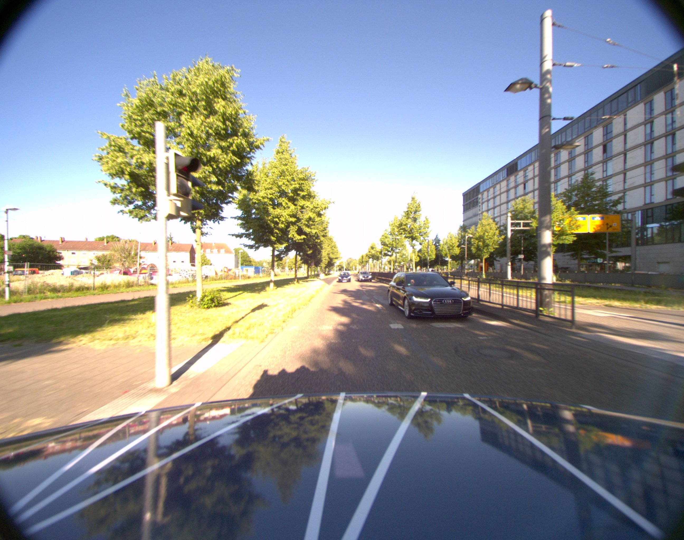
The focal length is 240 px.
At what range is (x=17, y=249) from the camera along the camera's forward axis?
203 ft

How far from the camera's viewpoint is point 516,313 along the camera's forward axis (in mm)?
7167

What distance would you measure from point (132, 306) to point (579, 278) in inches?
1129

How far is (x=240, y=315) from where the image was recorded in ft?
29.6

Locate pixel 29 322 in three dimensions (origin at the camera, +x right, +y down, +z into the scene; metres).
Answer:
(-9.82, 1.57, 7.52)

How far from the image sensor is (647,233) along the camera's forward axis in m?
34.1

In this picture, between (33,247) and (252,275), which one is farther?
(33,247)

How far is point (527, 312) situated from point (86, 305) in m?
18.6

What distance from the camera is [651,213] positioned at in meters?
32.9

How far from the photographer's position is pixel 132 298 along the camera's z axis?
48.9ft

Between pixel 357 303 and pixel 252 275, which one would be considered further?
pixel 252 275

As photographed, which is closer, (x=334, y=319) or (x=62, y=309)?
(x=334, y=319)

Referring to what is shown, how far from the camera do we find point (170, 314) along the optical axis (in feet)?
31.3

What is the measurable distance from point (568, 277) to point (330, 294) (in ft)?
62.0

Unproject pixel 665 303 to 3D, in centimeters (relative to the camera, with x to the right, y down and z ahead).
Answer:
(1144, 110, 854)

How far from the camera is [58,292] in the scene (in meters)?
14.5

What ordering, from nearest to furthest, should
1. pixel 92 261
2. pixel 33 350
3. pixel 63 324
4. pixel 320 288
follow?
pixel 33 350 → pixel 63 324 → pixel 320 288 → pixel 92 261

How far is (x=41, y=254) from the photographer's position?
64.1 meters

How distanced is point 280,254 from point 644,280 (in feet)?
97.9

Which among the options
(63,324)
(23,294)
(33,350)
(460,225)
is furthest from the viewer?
(460,225)

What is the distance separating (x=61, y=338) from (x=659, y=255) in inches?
2198

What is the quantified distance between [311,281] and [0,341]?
27.9m

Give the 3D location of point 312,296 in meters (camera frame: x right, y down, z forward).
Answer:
(-1.84, 1.42, 14.30)
